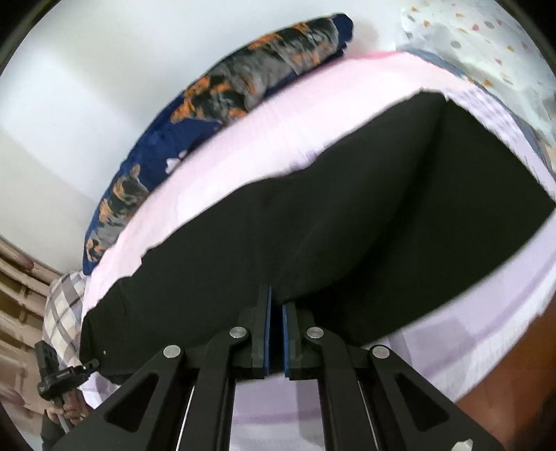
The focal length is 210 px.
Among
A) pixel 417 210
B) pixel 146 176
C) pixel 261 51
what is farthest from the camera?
pixel 146 176

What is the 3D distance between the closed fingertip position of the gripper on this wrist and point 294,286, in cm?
1.3

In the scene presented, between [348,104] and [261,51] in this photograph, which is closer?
[348,104]

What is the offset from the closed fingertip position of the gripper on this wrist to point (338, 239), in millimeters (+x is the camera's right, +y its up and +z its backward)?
(38, 34, -2)

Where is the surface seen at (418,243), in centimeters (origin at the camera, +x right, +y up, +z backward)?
(10.9, -0.6, -13.8)

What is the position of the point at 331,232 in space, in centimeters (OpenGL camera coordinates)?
(3.5, 0.1, -13.2)

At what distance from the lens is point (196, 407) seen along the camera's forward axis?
0.140ft

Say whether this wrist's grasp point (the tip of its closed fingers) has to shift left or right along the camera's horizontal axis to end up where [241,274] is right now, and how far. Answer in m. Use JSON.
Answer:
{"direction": "left", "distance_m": 0.034}

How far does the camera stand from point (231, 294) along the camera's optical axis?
0.655 feet

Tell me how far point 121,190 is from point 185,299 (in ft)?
1.341

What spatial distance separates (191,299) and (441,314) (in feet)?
0.802

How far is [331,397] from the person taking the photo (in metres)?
0.048

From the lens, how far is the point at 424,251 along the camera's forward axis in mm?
134

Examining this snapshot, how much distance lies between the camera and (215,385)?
0.172ft

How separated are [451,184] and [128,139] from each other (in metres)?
0.712

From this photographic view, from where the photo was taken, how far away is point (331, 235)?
0.132m

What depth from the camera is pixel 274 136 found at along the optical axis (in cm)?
31.7

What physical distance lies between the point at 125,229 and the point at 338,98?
0.609m

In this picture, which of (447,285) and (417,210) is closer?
(447,285)

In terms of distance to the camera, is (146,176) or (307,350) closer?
(307,350)

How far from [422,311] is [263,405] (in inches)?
6.10

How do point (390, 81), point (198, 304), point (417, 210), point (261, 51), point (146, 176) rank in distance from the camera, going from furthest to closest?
point (146, 176) → point (261, 51) → point (390, 81) → point (198, 304) → point (417, 210)

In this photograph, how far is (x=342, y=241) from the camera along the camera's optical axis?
131mm

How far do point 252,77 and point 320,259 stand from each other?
403mm

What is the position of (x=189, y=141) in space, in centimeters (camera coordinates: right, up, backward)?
(-19.3, 20.8, -41.7)

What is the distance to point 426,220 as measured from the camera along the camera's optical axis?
140mm

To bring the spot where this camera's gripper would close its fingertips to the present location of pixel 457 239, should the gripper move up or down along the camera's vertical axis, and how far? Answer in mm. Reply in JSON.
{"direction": "up", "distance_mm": 33}
